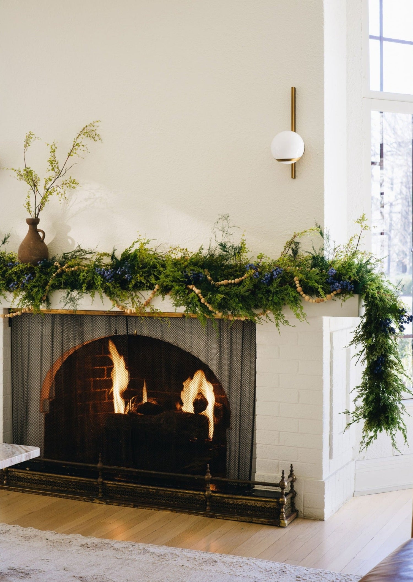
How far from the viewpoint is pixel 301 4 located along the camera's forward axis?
11.4 ft

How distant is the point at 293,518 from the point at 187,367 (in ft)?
3.51

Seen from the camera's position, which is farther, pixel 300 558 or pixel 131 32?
pixel 131 32

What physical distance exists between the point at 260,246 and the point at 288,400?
0.91 metres

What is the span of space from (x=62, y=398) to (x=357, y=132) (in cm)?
268

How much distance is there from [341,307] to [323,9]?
168 cm

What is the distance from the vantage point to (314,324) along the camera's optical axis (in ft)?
11.5

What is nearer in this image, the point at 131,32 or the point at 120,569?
the point at 120,569

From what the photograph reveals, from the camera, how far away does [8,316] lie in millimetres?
4152

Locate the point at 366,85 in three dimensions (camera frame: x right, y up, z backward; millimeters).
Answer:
(1073, 1379, -4117)

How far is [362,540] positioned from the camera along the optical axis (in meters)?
3.24

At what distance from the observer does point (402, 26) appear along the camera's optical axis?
4223mm

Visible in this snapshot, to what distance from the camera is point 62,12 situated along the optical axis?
4082mm

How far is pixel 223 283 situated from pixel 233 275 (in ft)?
0.30

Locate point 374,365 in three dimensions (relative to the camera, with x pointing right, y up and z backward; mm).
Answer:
(894, -398, -3262)

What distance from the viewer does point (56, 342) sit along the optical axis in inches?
164

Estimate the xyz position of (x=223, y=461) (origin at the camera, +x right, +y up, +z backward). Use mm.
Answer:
(108, -1051, -3770)

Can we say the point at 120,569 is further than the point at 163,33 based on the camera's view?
No

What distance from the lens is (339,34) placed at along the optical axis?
3.86 m

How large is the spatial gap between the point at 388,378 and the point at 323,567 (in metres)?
1.01

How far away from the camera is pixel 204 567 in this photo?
113 inches

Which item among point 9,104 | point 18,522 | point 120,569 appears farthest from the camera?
point 9,104

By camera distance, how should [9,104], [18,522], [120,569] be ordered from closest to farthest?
[120,569]
[18,522]
[9,104]
